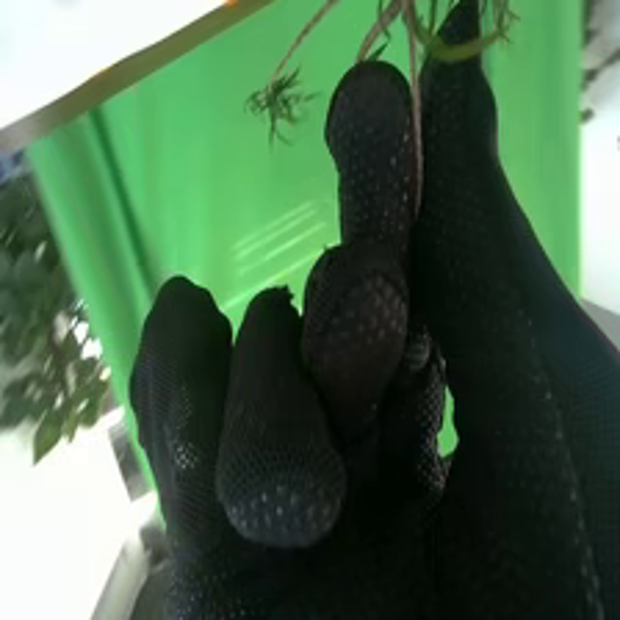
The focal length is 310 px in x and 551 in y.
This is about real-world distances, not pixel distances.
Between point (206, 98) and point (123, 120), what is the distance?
313 millimetres

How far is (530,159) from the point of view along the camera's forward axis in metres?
1.188

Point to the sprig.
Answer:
[280, 101]

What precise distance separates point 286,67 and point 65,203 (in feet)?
2.835

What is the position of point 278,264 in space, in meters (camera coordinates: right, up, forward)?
(-0.138, 0.097, 1.242)

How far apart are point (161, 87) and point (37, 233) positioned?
196.3cm

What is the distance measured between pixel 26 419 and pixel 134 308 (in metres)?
2.015

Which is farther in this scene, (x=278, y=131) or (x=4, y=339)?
(x=4, y=339)

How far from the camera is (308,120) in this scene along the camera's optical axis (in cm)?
112.8

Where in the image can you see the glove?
(375, 319)

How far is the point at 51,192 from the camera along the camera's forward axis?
1.131 meters

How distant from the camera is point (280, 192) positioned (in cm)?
118.3

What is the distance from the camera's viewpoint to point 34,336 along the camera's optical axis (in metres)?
2.404

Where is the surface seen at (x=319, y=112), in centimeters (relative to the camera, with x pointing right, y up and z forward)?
(2.4, 39.8, 112.7)

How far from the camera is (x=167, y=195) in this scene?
3.903 ft

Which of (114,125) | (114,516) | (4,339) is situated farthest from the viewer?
(114,516)

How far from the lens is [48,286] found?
238.5 cm

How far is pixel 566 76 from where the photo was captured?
114.3cm

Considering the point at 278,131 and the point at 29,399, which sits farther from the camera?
the point at 29,399
